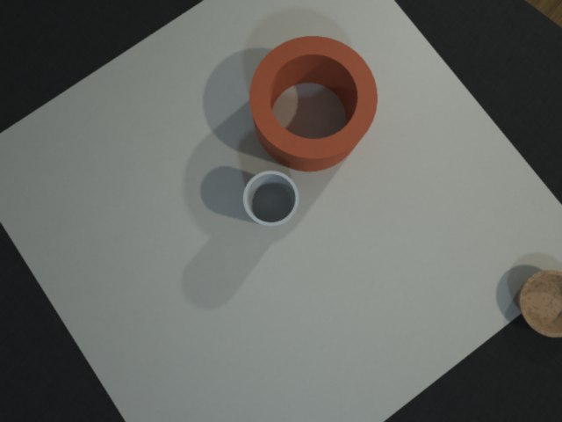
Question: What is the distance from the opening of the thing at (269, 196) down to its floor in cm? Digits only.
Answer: 4.2

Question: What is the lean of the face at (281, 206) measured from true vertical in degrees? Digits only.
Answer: 90

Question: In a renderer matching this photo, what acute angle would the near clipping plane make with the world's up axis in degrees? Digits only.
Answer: 84

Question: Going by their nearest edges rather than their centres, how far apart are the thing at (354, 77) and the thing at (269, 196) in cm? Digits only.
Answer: 1.6

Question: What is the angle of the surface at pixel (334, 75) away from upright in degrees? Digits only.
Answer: 0

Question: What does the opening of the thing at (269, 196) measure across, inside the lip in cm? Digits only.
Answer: 4.1

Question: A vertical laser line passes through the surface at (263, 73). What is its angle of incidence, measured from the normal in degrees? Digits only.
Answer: 0

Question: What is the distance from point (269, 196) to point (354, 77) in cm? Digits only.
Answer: 13.1

